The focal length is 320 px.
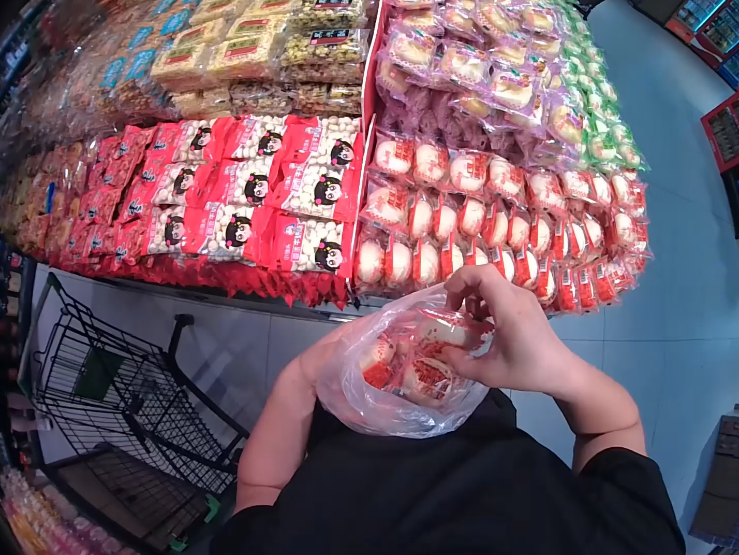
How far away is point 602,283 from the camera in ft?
1.419

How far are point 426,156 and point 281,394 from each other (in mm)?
390

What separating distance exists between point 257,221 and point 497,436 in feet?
1.224

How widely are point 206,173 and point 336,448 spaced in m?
0.383

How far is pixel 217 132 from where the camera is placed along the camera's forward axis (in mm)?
397

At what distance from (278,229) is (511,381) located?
335 millimetres

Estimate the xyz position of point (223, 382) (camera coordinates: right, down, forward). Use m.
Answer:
(-0.758, 0.516, 1.427)

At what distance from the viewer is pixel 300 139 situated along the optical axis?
0.410m

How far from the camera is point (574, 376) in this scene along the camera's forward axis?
24.2 centimetres

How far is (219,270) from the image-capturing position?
467 mm

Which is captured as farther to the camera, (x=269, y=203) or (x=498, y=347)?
(x=269, y=203)

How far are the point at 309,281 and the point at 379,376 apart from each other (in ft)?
0.565

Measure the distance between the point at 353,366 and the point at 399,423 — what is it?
62 millimetres

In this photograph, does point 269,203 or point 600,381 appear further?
point 269,203

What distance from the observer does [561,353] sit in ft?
0.784

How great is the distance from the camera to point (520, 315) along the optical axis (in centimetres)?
22.4

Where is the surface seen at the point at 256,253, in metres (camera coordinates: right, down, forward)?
(-0.142, -0.029, 0.378)

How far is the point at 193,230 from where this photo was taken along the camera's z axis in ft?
1.264

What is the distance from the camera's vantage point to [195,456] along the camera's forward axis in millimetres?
941

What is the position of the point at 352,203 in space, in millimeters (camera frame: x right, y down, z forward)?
(-23, -93, 398)
